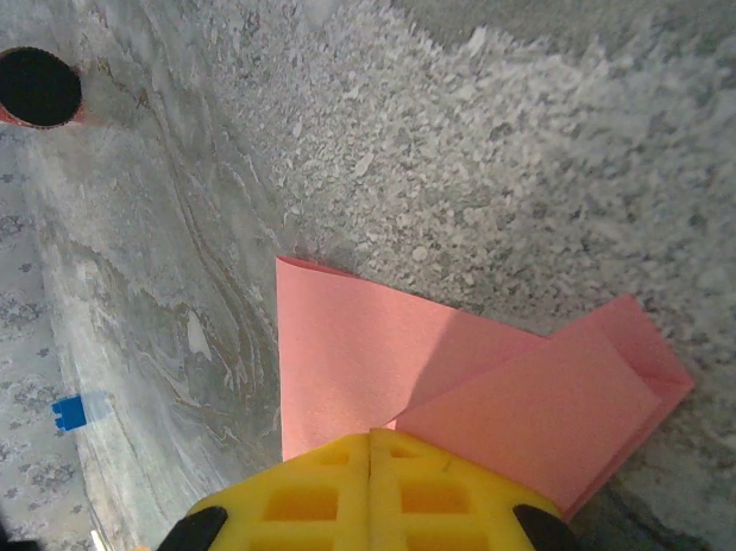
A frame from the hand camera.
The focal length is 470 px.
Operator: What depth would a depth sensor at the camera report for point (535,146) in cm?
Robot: 6.0 cm
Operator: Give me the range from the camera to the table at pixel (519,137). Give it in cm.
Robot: 6.2 cm
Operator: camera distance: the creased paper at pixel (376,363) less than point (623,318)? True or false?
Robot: False
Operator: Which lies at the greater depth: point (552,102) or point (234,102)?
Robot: Point (234,102)
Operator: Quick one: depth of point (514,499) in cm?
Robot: 6.4 cm
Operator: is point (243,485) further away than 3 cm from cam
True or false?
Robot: True
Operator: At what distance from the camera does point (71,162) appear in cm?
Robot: 29.9 cm
